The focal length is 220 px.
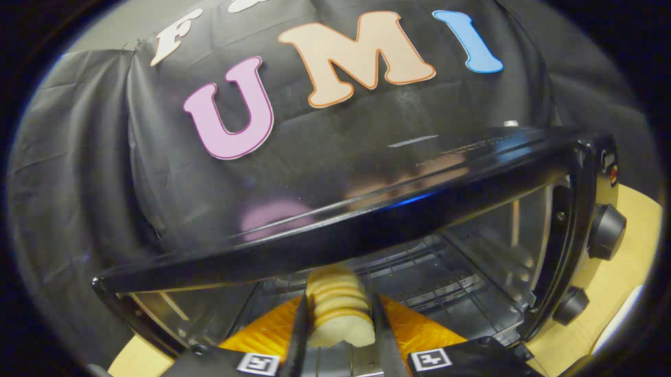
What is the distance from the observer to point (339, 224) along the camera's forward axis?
6.1 centimetres

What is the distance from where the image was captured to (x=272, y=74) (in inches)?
20.01

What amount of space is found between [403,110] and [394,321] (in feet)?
1.758

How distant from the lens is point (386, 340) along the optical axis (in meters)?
0.078

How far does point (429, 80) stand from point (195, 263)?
0.624 meters

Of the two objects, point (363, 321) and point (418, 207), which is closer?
point (418, 207)

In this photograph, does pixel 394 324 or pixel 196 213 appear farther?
pixel 196 213

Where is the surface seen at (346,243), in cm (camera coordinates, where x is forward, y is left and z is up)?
(6.1, -0.3, -1.8)

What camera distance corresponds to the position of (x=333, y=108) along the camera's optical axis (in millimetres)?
523

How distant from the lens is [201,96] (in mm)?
540

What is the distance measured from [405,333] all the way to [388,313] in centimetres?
2.4

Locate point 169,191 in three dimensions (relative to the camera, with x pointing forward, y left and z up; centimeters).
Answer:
(61.0, 56.4, 0.6)

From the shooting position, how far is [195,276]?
6.5 cm

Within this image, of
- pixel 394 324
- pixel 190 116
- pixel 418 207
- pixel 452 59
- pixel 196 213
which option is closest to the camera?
pixel 418 207

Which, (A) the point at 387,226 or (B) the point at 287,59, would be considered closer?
(A) the point at 387,226

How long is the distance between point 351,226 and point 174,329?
158mm

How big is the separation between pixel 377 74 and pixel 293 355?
603 millimetres

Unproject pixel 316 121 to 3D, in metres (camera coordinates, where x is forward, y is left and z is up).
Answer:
(0.534, 0.047, 0.192)

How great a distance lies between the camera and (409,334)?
0.255 ft

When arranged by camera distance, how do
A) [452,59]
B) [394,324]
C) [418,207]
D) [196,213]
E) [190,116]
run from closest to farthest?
1. [418,207]
2. [394,324]
3. [452,59]
4. [190,116]
5. [196,213]

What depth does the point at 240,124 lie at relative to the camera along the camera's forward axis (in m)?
0.554

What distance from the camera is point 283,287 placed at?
0.267 meters

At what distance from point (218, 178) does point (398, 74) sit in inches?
23.11
